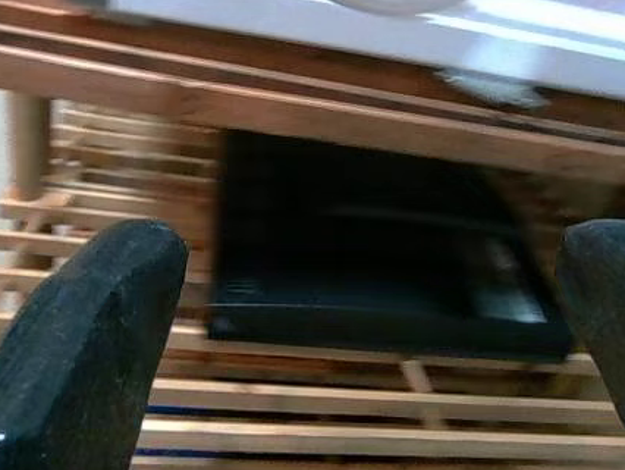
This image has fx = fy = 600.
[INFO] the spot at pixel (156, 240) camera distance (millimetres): 90
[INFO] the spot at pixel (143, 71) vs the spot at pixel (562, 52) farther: spot at pixel (562, 52)
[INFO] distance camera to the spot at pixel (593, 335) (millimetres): 93
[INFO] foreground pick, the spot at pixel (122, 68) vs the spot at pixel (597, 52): spot at pixel (122, 68)
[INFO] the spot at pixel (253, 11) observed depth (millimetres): 245
